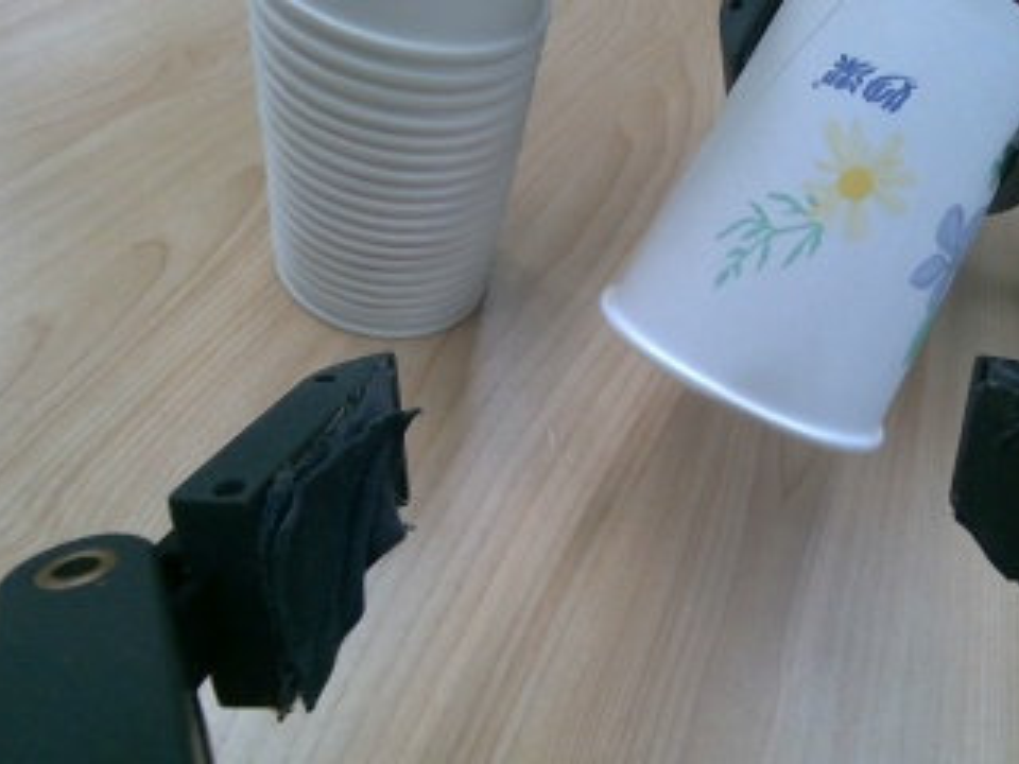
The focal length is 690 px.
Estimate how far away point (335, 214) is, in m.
0.189
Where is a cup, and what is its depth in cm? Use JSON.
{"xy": [778, 294], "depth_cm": 12.3}
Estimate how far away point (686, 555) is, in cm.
21.2
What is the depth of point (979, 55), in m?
0.118
